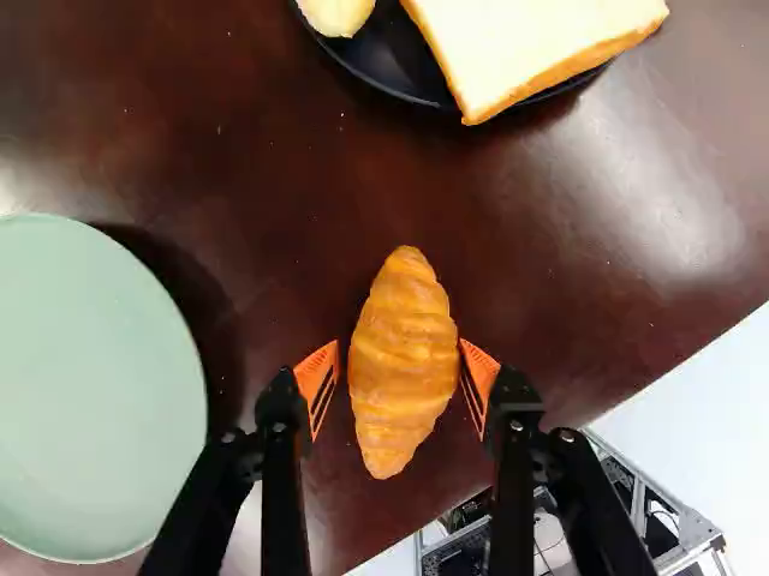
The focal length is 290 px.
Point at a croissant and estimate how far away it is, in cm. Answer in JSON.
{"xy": [404, 357], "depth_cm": 15.3}
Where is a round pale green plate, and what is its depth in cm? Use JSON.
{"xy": [102, 387], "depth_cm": 20.2}
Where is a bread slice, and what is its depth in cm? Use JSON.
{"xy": [500, 51], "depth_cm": 15.0}
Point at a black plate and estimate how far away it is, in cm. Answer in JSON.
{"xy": [388, 54], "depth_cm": 18.0}
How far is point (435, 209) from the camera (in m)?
0.193
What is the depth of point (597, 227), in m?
0.189
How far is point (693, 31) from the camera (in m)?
0.179
